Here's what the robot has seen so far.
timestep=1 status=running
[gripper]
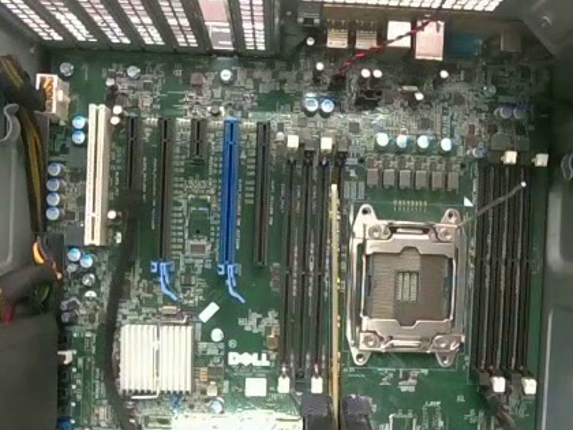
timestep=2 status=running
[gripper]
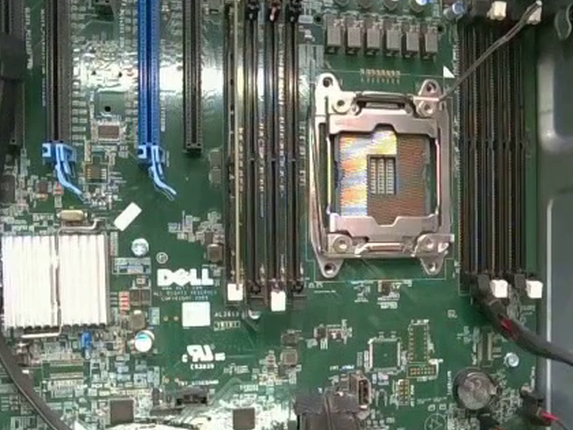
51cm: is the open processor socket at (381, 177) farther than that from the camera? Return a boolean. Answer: False
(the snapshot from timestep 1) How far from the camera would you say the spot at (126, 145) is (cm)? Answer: It's 34.5cm away.
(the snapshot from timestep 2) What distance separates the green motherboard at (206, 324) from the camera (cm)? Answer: Its depth is about 26.2cm.
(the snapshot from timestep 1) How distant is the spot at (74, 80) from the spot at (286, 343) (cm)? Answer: Roughly 21.5cm in a straight line.
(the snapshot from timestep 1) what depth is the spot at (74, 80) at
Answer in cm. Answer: Estimated at 34.9cm.
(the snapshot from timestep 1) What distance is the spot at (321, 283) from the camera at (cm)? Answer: 34.4cm or so.
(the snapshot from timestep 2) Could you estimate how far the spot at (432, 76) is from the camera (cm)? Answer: Looks like 29.0cm.
